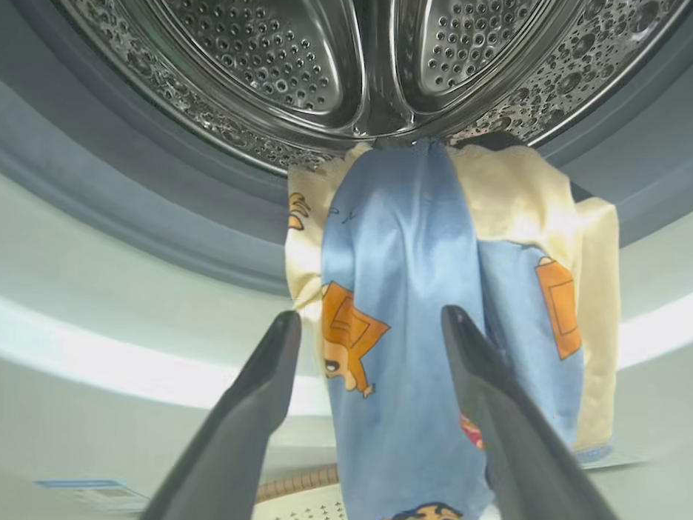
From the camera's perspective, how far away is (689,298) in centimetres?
17.9

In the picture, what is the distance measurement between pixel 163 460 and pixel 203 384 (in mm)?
80

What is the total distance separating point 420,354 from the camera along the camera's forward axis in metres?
0.14

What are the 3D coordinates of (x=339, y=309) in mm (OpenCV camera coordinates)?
(-3, 20, 146)

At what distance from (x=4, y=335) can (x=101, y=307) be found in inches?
1.57

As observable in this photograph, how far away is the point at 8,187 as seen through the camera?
12.9 cm

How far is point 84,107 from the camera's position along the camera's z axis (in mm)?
132

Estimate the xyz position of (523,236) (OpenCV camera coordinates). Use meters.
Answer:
(0.067, -0.009, 0.135)

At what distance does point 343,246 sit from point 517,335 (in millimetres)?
76

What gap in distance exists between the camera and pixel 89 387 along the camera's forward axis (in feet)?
0.58

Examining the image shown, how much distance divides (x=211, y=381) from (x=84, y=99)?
141 mm

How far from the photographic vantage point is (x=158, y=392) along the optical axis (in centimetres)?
18.7

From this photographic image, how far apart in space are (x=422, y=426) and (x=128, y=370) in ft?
0.48

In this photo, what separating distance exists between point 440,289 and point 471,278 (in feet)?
0.04

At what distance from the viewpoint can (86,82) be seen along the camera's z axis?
0.14 meters

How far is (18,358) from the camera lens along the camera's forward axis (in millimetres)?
161

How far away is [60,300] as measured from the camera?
0.537 feet

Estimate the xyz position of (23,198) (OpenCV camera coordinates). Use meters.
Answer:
(-0.117, -0.022, 0.133)
